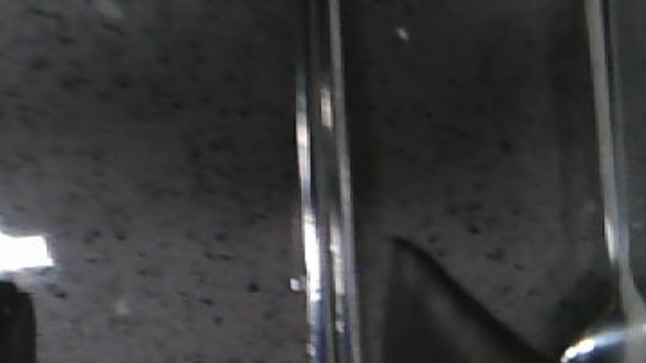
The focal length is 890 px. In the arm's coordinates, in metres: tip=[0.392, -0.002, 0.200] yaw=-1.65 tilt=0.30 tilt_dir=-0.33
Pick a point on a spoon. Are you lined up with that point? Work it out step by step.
Spoon: at (630, 358)
Where the gripper would land: (189, 211)
Offset right in the image ≈ 0.105 m
Offset up in the image ≈ -0.040 m
Image right, in the arm's axes = (cos(yaw), sin(yaw)) = (cos(-1.65), sin(-1.65)) = (-0.079, -0.997)
Image up, in the arm's axes = (-sin(yaw), cos(yaw)) = (0.997, -0.079)
Move = offset right · image right + offset up · image up = 0.105 · (-0.079, -0.997) + (-0.040) · (0.997, -0.079) = (-0.048, -0.102) m
New position = tip + move = (0.392, -0.002) + (-0.048, -0.102) = (0.344, -0.104) m
Distance to move = √((-0.048)² + (-0.102)²) = 0.113 m
Lined up (within 0.02 m)? 0.113 ≥ 0.02, so no
